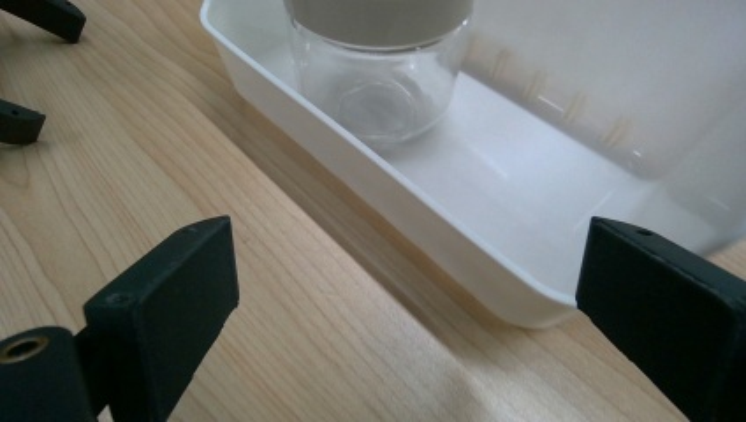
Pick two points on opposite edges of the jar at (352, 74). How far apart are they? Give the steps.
Actual size ≈ 7.3 cm
Edges: (296, 74), (456, 74)
Size in the image = 456 - 296 = 160 px
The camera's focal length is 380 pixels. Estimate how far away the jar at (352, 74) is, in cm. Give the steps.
Distance from the camera = focal length · actual size / size in the image = 380 · 7.3 / 160 = 17.3 cm
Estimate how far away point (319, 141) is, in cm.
16.9
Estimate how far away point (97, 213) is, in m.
0.185
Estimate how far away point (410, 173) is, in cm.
19.7
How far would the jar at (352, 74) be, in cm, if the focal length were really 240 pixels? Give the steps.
Distance from the camera = focal length · actual size / size in the image = 240 · 7.3 / 160 = 10.9 cm
